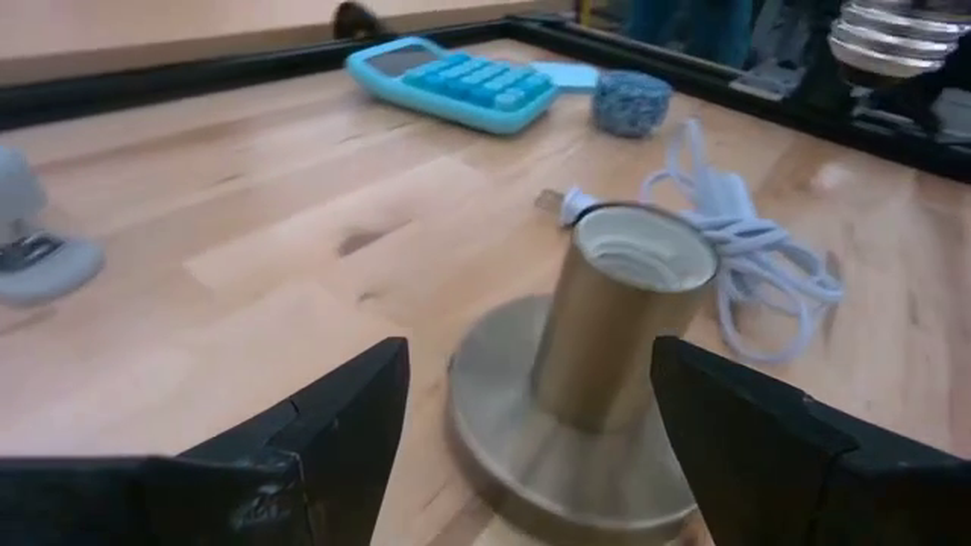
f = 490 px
<question>Would a hand coming straight in from the right edge of the frame pass the brass socket's horizontal position before reaching the blue calculator's?</question>
<answer>yes</answer>
<question>Towing the brass socket and the blue calculator away from the lens together, is the brass socket the trailing one?</question>
<answer>yes</answer>
<question>If the brass socket were moved halfway toward the blue calculator, would it then be left of the blue calculator in the camera's view?</question>
<answer>no</answer>
<question>In a depth map where nearer surfaces are rendered brighter, which of the brass socket or the blue calculator would appear brighter?</question>
<answer>the brass socket</answer>
